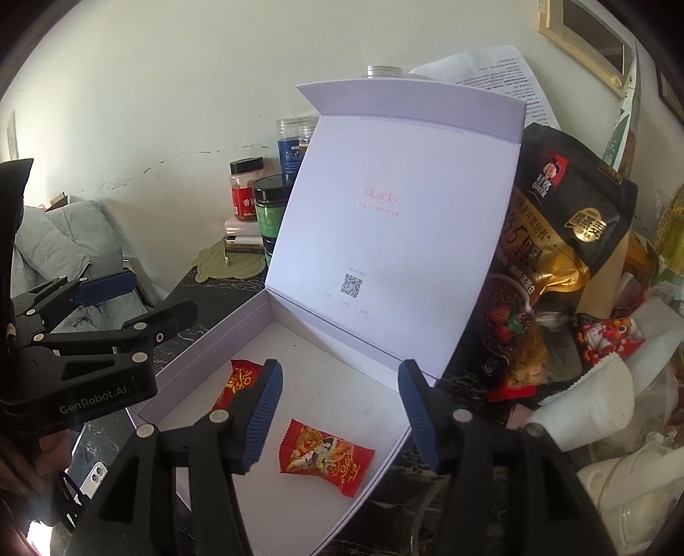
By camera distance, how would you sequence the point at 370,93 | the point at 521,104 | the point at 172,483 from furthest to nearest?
the point at 370,93
the point at 521,104
the point at 172,483

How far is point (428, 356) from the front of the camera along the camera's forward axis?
21.8 cm

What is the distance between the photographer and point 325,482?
195 mm

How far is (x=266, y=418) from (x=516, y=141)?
26.3 cm

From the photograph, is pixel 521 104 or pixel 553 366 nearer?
pixel 521 104

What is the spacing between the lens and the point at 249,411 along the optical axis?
0.254 ft

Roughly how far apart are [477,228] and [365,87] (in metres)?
0.162

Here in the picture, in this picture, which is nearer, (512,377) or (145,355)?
(145,355)

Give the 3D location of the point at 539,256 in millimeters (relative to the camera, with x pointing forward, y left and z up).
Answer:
(185, -180, 35)

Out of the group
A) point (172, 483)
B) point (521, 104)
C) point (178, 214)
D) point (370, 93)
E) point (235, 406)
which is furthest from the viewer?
point (178, 214)

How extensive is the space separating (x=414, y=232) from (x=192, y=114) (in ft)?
1.592

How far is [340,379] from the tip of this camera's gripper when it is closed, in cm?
16.0

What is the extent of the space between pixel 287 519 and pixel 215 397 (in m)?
0.155

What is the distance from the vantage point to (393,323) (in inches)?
9.17

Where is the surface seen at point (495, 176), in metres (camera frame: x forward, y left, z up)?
(0.177, -0.131, 0.100)

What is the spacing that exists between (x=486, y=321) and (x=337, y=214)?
19.3cm

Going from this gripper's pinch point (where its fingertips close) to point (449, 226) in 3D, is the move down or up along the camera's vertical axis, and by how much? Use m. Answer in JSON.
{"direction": "up", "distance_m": 0.095}

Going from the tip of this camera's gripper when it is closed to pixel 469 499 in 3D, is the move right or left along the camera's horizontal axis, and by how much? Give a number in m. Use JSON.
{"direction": "right", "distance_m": 0.029}

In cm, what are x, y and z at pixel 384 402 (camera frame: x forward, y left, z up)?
(25.7, -4.7, -11.1)

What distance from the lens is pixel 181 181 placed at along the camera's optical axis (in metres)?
0.469

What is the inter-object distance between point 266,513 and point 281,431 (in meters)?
0.089

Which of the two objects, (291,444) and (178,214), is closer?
(291,444)

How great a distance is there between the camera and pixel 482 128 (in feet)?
0.558

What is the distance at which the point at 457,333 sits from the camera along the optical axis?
0.669 feet

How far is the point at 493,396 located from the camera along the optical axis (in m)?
0.240

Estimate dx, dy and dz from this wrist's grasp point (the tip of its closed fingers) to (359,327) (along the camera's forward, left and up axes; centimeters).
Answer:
(12.1, -1.8, 0.6)

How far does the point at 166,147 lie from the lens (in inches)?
16.30
